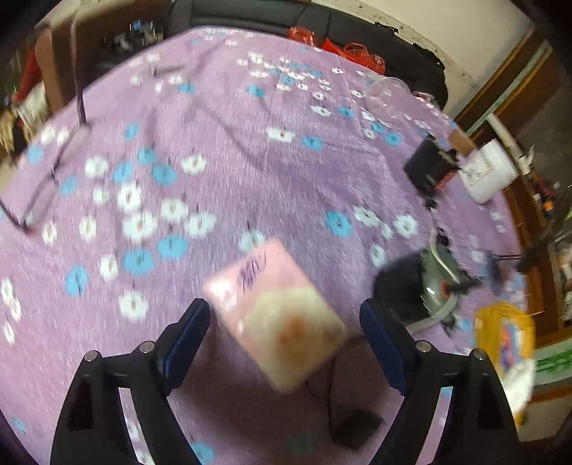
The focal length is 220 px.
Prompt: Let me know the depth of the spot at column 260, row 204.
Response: 6.4in

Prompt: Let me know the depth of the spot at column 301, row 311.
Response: 4.6in

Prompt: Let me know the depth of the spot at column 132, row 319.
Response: 4.2in

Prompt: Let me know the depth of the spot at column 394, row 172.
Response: 8.9in

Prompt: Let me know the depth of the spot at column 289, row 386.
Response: 4.1in

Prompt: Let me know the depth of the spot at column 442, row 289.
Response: 4.5in

